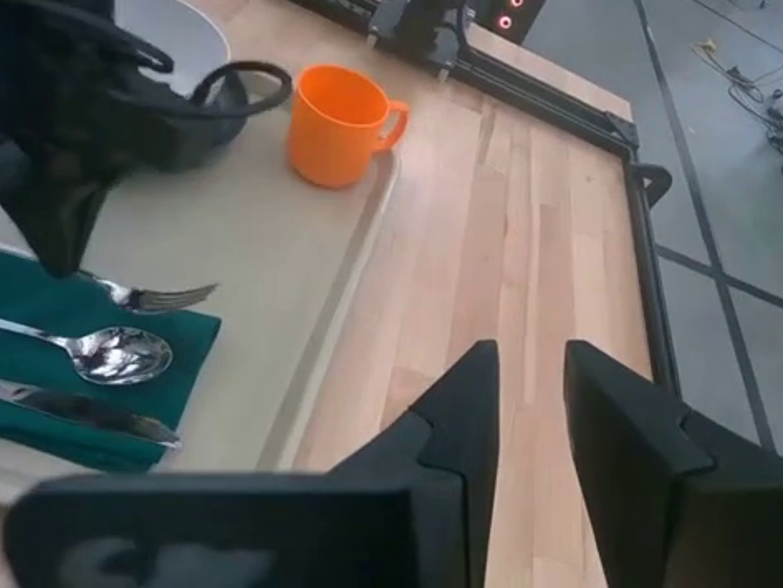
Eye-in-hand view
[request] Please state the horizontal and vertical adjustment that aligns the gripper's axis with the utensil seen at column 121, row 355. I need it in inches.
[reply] left 9.7 in and down 4.5 in
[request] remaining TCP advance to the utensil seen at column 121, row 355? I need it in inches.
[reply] 8.8 in
